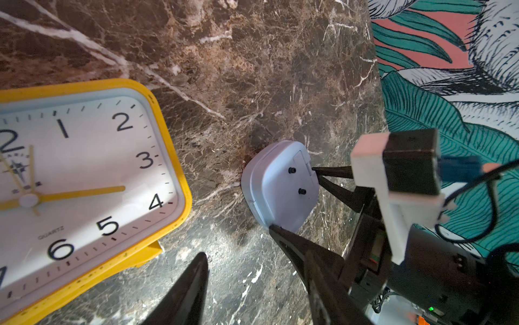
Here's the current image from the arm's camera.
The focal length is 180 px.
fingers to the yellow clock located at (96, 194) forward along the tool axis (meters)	0.027
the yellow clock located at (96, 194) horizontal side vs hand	left
